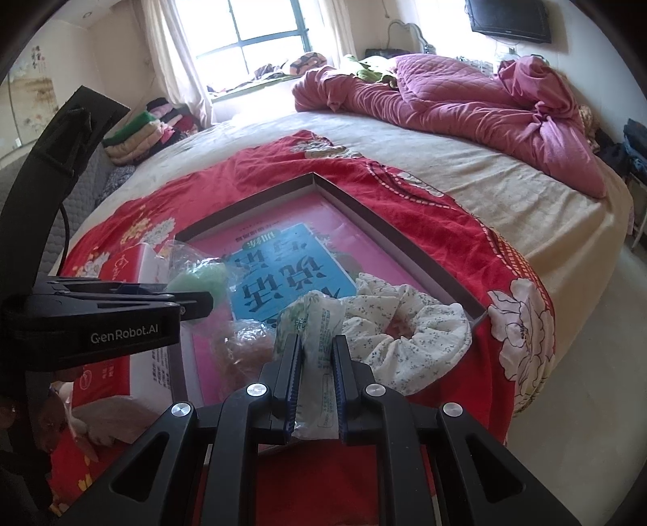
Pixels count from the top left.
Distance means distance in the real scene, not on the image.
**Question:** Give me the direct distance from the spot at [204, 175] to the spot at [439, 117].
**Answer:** Around 62.2 cm

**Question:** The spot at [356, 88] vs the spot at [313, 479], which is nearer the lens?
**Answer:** The spot at [313, 479]

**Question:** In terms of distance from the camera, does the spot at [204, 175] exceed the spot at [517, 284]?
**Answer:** Yes

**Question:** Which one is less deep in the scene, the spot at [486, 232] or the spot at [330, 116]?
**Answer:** The spot at [486, 232]

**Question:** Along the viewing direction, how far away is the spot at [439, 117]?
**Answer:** Around 47.2 cm

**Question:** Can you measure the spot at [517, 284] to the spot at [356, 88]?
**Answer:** Around 89.5 cm

